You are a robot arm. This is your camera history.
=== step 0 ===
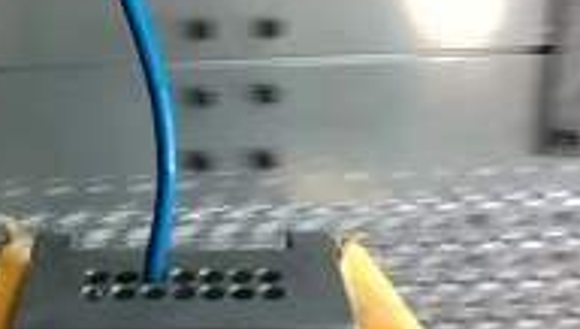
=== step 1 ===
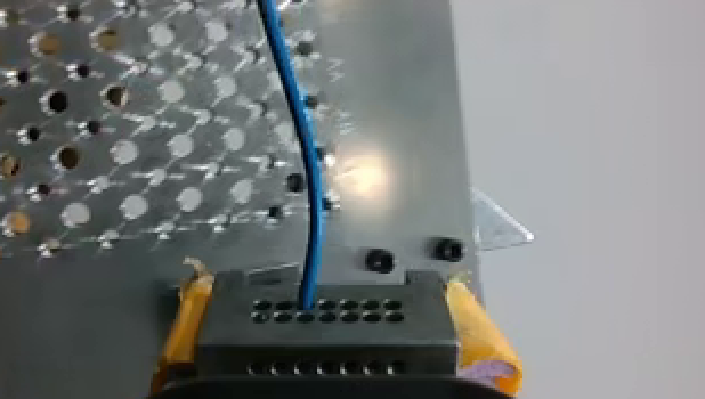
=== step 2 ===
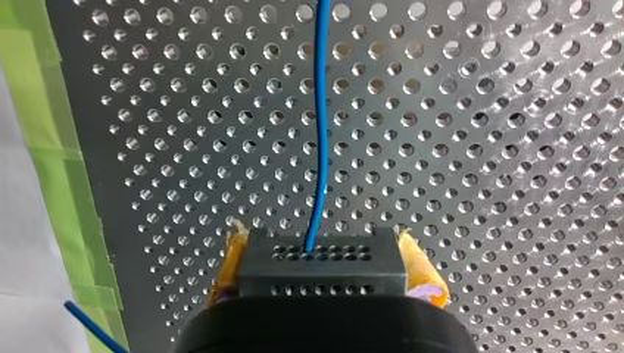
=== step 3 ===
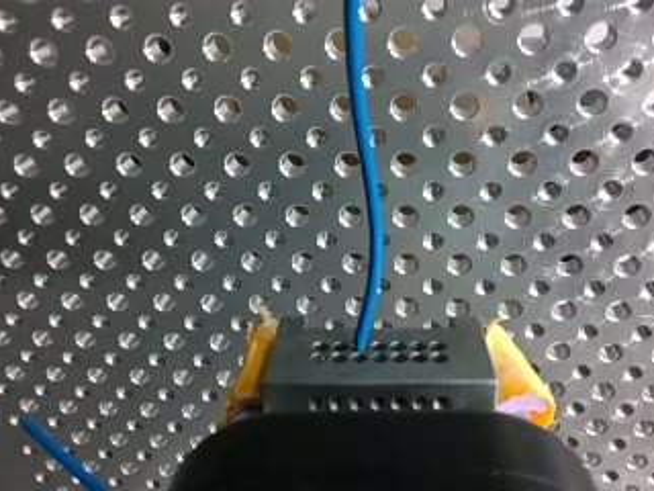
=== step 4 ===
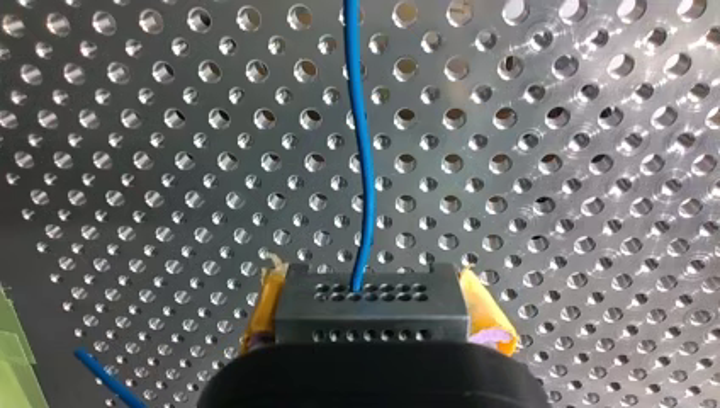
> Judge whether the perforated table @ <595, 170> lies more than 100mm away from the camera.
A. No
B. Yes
B. Yes
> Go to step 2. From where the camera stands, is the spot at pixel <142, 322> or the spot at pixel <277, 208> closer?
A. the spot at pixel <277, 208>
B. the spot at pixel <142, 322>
A. the spot at pixel <277, 208>
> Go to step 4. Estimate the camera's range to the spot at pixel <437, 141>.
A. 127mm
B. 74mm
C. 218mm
C. 218mm
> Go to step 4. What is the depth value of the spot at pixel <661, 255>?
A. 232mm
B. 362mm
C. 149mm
A. 232mm
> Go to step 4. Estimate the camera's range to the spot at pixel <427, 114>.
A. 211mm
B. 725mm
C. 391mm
A. 211mm
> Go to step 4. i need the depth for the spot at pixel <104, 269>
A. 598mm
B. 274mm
B. 274mm
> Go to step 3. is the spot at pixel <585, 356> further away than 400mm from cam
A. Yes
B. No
B. No
